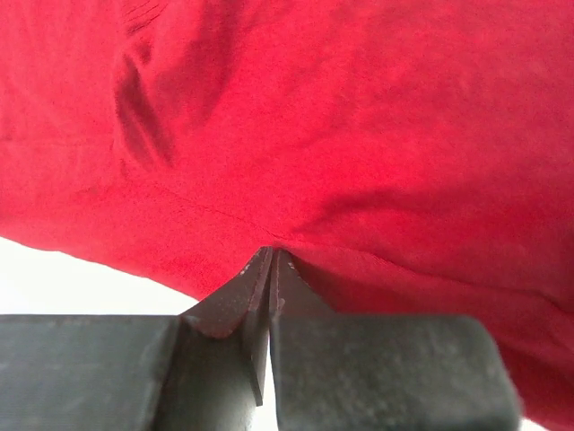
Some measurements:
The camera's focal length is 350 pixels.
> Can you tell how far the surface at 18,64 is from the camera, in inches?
9.3 in
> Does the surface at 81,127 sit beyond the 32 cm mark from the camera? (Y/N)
N
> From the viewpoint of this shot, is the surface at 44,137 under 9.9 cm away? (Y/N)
N
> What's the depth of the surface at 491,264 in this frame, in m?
0.103 m
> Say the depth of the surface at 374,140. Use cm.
11.2 cm
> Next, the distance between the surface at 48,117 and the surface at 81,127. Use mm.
39 mm
